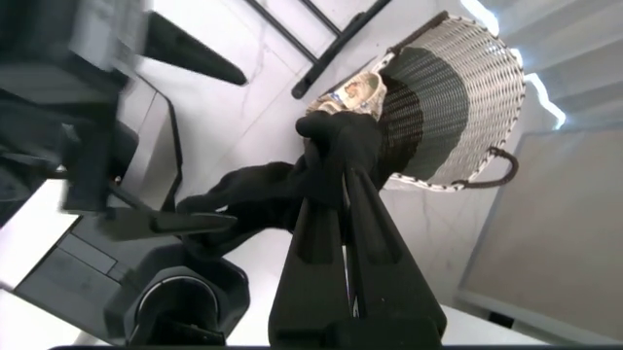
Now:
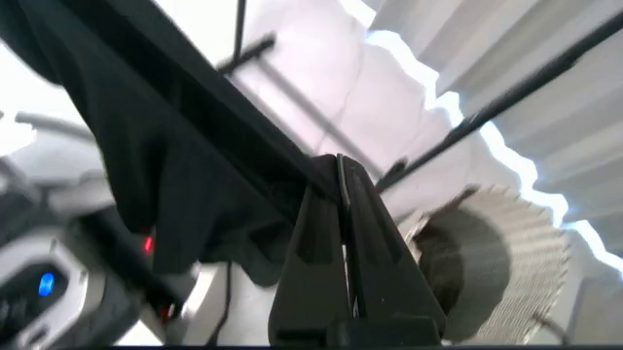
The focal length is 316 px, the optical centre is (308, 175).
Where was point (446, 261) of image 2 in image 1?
[405, 120]
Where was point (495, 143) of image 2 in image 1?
out of view
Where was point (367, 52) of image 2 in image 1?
out of view
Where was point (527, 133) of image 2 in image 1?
out of view
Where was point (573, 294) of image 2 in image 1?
[514, 144]
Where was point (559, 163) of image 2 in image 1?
[519, 14]
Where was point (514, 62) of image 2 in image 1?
out of view
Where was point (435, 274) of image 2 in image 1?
[394, 132]
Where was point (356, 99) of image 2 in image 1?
out of view
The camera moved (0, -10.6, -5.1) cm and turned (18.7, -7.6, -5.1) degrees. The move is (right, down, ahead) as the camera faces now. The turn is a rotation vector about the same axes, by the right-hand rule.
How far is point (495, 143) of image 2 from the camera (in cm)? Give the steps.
In image 1: out of view, so can't triangulate
Depth by eye ≈ 145.3 cm
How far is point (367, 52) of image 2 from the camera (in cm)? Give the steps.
In image 1: out of view, so can't triangulate
Depth by eye ≈ 142.8 cm
